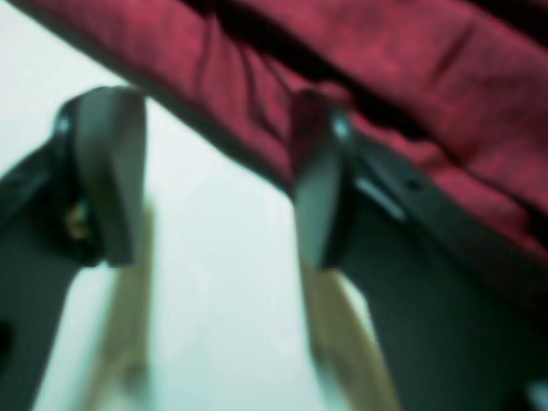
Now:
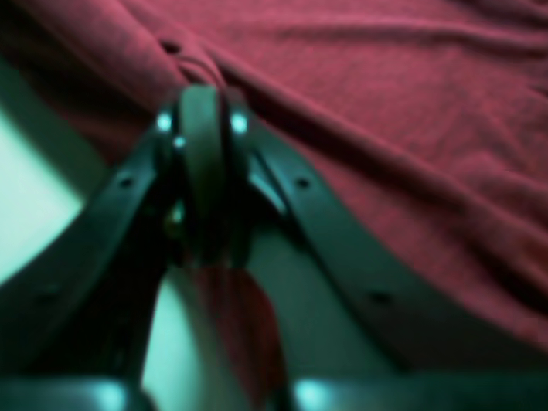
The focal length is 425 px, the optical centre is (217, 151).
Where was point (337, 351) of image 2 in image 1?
on the gripper
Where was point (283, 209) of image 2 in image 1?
on the gripper
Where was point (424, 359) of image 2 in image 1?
on the gripper
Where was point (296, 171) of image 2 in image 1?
on the gripper
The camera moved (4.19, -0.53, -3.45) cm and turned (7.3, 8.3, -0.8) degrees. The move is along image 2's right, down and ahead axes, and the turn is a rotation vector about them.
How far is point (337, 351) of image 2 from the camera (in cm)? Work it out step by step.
Same point in image 1: it moves with the camera, so can't triangulate
Depth ≈ 6.1 cm
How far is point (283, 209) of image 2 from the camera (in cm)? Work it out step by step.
Same point in image 1: it moves with the camera, so can't triangulate
Depth ≈ 7.8 cm
